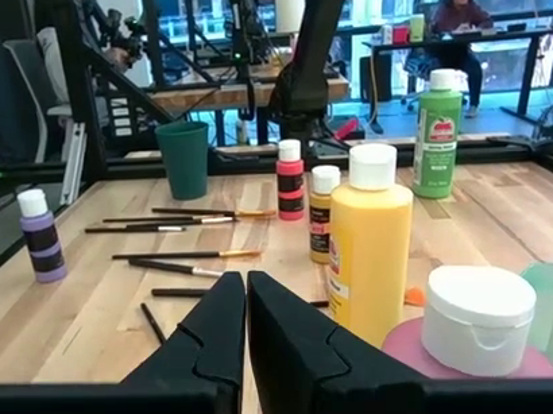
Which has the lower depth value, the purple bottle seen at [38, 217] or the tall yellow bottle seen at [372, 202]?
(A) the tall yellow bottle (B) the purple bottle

A

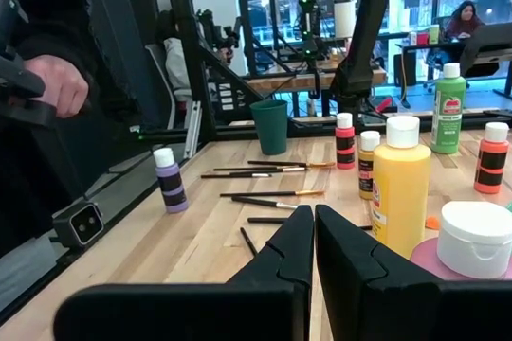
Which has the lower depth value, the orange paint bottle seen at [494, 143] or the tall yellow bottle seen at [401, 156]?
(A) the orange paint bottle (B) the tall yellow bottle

B

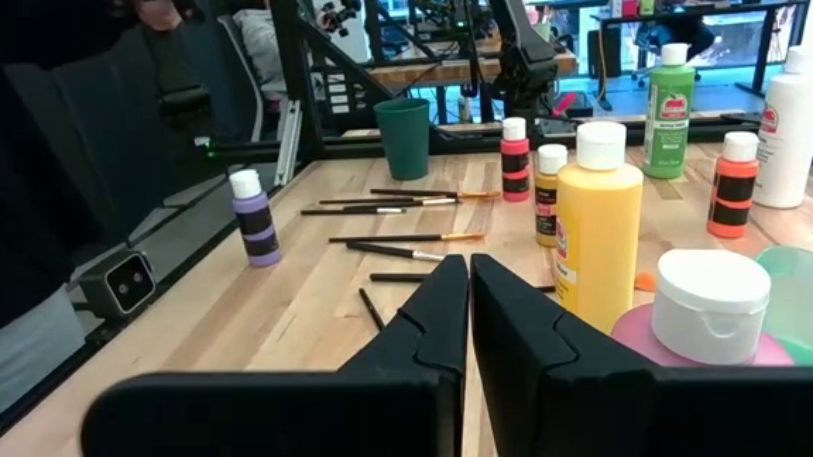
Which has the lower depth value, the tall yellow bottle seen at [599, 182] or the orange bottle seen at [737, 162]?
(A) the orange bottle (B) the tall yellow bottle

B

